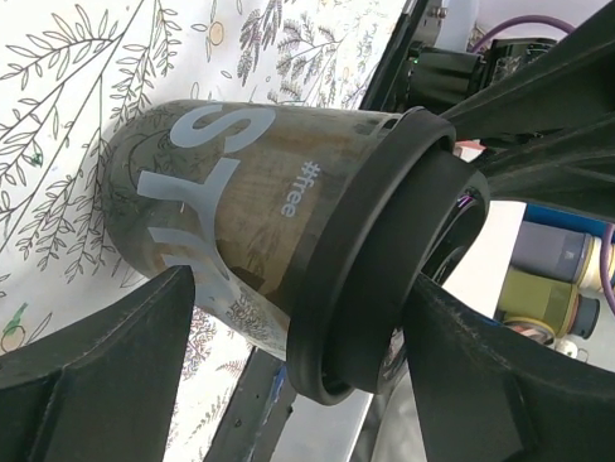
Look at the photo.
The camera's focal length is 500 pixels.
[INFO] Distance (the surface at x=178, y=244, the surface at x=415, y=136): 7.1 cm
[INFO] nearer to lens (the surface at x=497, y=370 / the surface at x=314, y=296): The surface at x=497, y=370
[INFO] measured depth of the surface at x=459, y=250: 16.3 cm
